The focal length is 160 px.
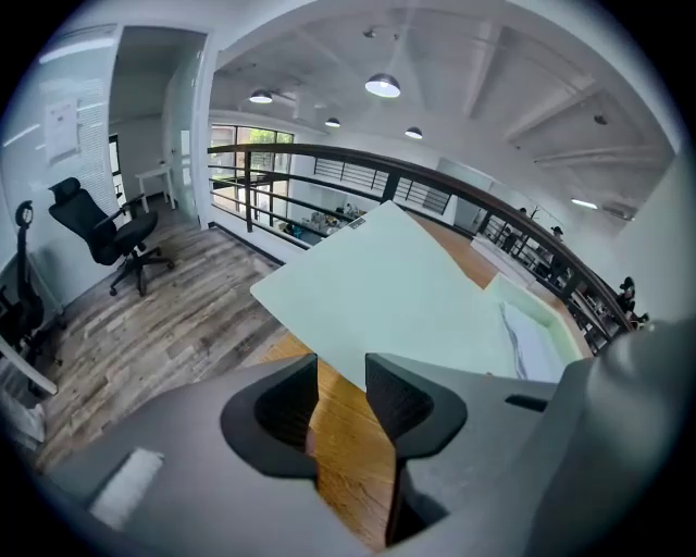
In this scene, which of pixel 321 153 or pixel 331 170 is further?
pixel 331 170

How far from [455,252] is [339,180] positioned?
7.429m

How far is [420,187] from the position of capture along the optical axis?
5555mm

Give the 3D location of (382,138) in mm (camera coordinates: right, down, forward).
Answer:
(1435, -5252, 5134)

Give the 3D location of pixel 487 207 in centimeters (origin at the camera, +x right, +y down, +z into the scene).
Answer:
(71.6, -34.3, 63.3)

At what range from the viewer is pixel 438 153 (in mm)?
4741

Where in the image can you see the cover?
(402, 293)

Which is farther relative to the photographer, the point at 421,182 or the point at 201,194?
the point at 201,194

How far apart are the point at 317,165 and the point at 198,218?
649.4 centimetres

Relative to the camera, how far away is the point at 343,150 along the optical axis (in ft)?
2.775

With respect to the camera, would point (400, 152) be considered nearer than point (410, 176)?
No

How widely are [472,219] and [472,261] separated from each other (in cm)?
794.9

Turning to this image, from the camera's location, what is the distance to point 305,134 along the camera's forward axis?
17.239 feet

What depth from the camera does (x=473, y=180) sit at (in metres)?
4.907

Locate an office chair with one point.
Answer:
[102, 235]

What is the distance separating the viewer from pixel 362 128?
16.616 ft

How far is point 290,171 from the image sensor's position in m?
5.993

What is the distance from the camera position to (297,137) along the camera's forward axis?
514.0cm

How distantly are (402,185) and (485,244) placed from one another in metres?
6.474
